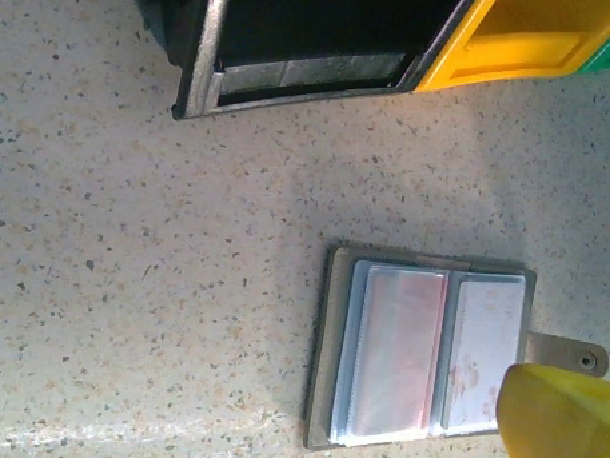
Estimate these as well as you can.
Question: Which way should the whitish card near (482, 347) slide to get farther from the centre of the photo, right or left?
Answer: right

Question: If the robot turned its wrist camera as little as possible so that the whitish card near (482, 347) just slipped out of view, would it turn left or right?
Answer: left

